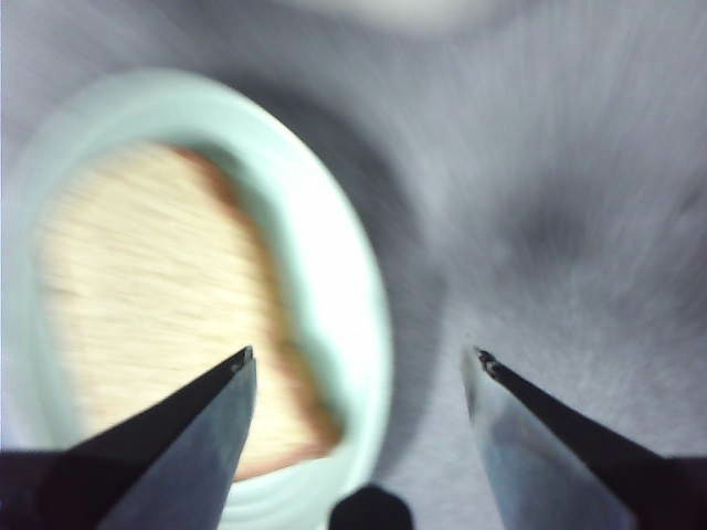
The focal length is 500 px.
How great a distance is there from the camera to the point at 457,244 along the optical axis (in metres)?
0.177

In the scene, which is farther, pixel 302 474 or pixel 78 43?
pixel 78 43

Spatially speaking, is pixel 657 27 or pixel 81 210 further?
pixel 81 210

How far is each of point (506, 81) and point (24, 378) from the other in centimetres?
29.9

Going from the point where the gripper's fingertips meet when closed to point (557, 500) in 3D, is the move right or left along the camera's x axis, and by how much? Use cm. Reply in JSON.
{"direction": "right", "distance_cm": 3.4}

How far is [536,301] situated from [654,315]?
0.112ft

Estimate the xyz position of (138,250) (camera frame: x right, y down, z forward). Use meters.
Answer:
(-0.098, -0.006, 0.220)

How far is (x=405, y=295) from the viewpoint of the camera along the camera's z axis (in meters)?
0.187

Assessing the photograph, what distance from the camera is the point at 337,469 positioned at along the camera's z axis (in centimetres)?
20.1

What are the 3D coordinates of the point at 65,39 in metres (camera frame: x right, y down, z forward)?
(-0.154, -0.117, 0.259)

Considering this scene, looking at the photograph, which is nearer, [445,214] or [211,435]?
[211,435]

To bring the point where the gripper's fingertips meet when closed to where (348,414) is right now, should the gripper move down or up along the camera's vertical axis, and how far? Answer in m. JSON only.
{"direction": "down", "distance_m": 0.034}

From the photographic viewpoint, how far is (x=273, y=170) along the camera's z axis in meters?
0.201

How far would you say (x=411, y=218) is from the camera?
18.4cm

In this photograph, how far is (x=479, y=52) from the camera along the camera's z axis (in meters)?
0.170

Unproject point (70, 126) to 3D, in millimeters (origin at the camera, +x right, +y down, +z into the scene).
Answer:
(-153, -72, 262)

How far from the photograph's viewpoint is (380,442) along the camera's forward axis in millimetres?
194

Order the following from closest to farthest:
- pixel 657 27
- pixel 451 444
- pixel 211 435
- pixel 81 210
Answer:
pixel 211 435, pixel 657 27, pixel 451 444, pixel 81 210

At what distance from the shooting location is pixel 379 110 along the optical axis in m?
0.187

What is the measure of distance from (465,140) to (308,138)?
0.209 feet

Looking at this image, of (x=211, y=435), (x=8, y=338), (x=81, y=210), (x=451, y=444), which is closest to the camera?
(x=211, y=435)

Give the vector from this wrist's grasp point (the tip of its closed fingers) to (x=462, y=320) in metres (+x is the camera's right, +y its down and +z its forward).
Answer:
(0.036, -0.005, 0.044)

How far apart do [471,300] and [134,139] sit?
6.69 inches

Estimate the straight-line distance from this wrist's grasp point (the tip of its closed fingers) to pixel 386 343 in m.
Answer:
0.058

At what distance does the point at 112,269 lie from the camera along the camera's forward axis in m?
0.226

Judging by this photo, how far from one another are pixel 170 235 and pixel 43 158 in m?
0.115
